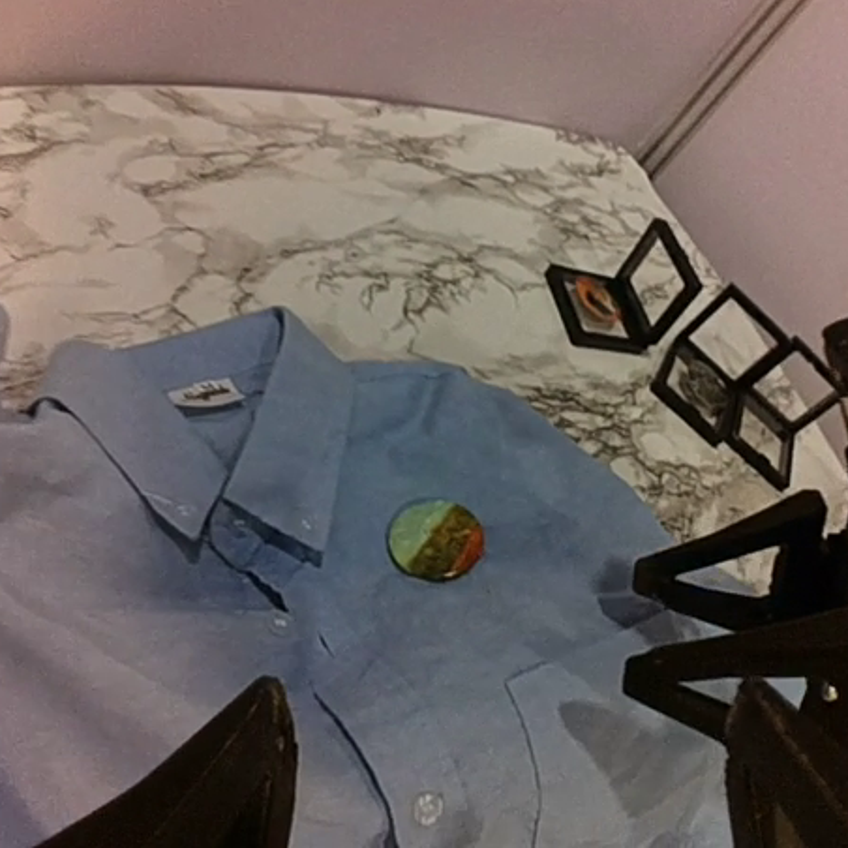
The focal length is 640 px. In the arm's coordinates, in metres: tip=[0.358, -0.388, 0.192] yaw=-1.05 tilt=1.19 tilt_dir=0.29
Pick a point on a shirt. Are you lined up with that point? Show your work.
Shirt: at (139, 548)
Where the gripper would land if lowered vertically: (283, 770)
Gap right in the image: about -0.070 m
Gap up in the image: about 0.060 m
Image right, in the arm's axes = (cos(yaw), sin(yaw)) = (cos(-1.05), sin(-1.05)) = (0.498, -0.867)
Image up, in the arm's axes = (-sin(yaw), cos(yaw)) = (0.867, 0.498)
Move = gap right * image right + gap up * image up = -0.070 * (0.498, -0.867) + 0.060 * (0.867, 0.498) = (0.017, 0.091) m
New position = tip + move = (0.358, -0.388) + (0.017, 0.091) = (0.375, -0.297) m
Length of the move = sqrt(0.017^2 + 0.091^2) = 0.093 m
Lined up (within 0.02 m)? 0.093 >= 0.02, so no
